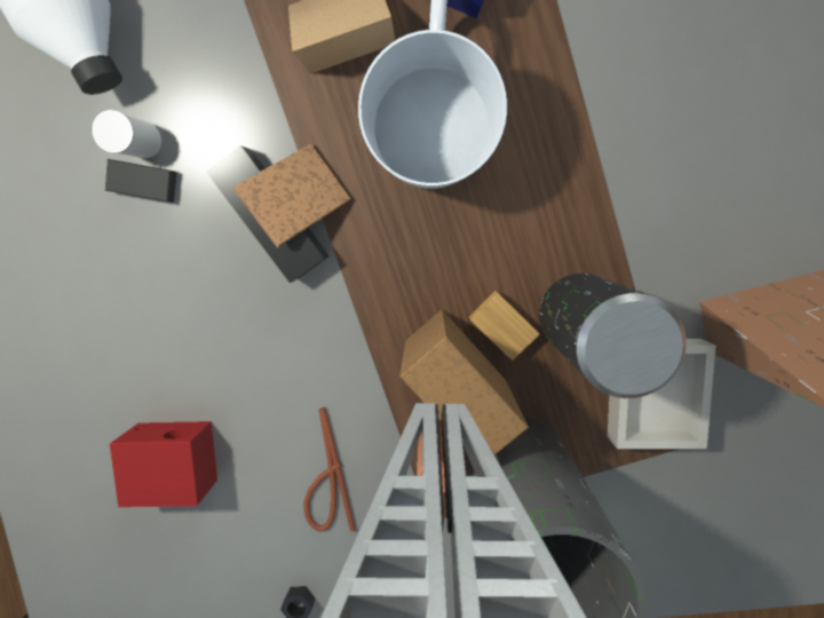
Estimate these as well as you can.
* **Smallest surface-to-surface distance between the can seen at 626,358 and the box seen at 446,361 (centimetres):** 4.9
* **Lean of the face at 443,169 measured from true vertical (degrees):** 90
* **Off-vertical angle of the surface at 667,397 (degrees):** 90
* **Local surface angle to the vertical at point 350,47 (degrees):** 0
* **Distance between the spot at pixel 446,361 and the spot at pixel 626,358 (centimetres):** 11.0
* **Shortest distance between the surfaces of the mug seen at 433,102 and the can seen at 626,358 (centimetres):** 11.0
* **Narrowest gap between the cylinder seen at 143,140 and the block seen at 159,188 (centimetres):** 0.5
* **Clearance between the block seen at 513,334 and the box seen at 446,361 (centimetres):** 1.3
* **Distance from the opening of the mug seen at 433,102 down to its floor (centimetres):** 7.7
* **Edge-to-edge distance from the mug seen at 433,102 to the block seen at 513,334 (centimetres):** 9.2
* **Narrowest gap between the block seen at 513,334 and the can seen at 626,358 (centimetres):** 0.4
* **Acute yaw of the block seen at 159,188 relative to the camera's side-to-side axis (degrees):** 10
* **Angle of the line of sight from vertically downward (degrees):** 10
